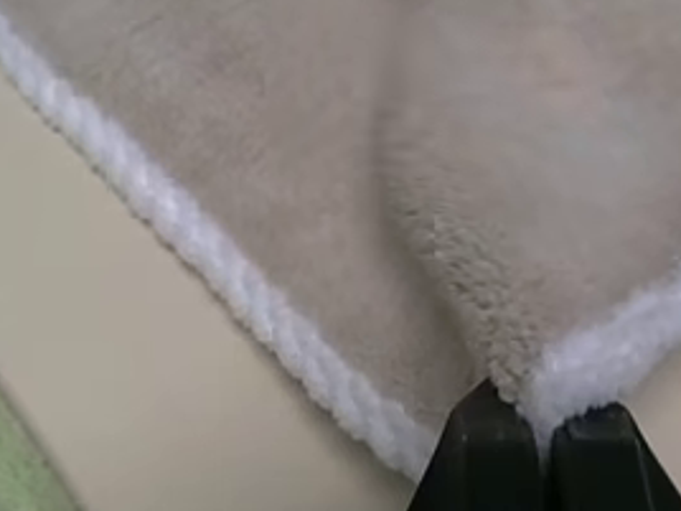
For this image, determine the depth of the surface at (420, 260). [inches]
approximately 6.2 inches
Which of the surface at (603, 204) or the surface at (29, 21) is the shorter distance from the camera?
the surface at (603, 204)
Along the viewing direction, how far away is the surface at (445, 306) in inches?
approximately 5.9 inches
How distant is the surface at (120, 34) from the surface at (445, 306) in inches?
approximately 4.0 inches
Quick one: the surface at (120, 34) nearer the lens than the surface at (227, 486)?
no
